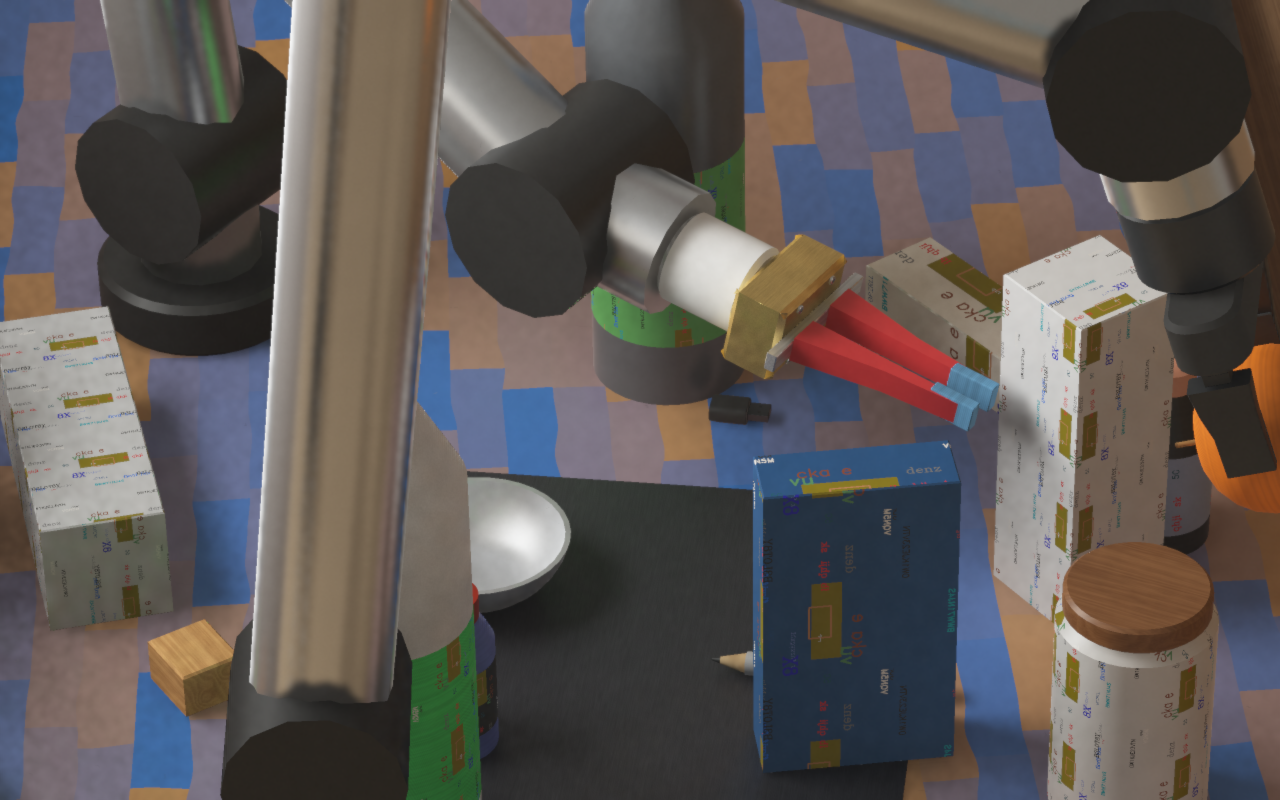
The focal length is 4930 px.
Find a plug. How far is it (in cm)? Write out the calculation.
Position in the image: (737, 410)
Opposite edges: (709, 407), (770, 413)
Size in pixels = √((770 − 709)² + (413 − 407)²) = 61 px
Physical size ≈ 3.4 cm
Distance from the camera = focal length × physical size ÷ size in pixels = 4930 × 3.4 ÷ 61 = 274.8 cm
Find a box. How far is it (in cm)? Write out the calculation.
Position in the image: (1079, 416)
Opposite edges: (999, 426), (1169, 432)
Size in pixels = √((1169 − 999)² + (432 − 426)²) = 170 px
Physical size ≈ 8.9 cm
Distance from the camera = focal length × physical size ÷ size in pixels = 4930 × 8.9 ÷ 170 = 258.1 cm
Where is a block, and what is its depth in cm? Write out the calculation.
Position in the image: (192, 666)
Opposite edges: (178, 629), (209, 707)
Size in pixels = √((209 − 178)² + (707 − 629)²) = 84 px
Physical size ≈ 4.5 cm
Distance from the camera = focal length × physical size ÷ size in pixels = 4930 × 4.5 ÷ 84 = 264.1 cm
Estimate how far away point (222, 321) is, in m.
2.83
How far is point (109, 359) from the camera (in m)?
2.73
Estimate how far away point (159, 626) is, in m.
2.64
